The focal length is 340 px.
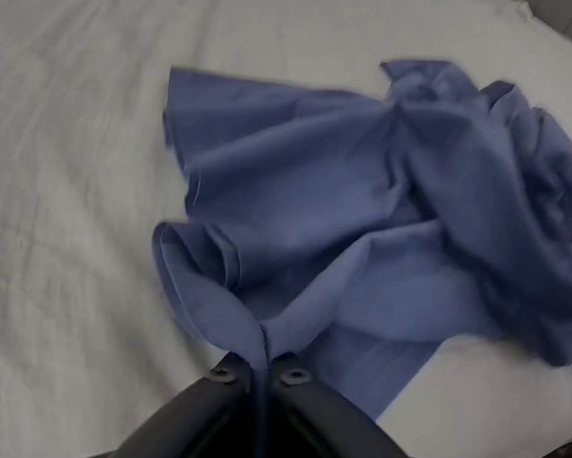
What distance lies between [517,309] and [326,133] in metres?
0.171

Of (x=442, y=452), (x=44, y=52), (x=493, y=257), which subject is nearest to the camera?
(x=442, y=452)

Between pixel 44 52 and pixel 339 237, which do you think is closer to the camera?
pixel 339 237

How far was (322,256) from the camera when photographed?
17.9cm

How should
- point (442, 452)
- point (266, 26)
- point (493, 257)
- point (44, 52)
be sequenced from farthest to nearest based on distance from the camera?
point (266, 26) > point (44, 52) > point (493, 257) > point (442, 452)

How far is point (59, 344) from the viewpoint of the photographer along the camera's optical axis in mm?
129

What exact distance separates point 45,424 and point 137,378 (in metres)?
0.052

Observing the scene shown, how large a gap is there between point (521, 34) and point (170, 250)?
2.803 ft

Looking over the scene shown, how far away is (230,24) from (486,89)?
0.285m

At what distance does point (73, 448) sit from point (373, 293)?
16.5cm

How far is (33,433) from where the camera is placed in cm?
10.6

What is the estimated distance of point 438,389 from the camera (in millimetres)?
162

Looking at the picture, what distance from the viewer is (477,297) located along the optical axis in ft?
0.629

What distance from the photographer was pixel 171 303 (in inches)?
5.90

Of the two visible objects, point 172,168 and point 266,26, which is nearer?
point 172,168

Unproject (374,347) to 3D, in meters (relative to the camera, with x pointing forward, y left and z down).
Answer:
(0.164, -0.046, 0.061)

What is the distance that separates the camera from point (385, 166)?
0.222 meters

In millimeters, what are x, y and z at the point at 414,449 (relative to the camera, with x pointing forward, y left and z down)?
(143, -67, 114)

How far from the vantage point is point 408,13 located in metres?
0.419

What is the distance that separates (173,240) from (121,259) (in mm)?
31

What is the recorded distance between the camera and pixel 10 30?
0.748 ft

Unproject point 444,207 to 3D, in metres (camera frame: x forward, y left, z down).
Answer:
(0.205, -0.103, -0.013)

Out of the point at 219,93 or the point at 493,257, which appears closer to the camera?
the point at 493,257
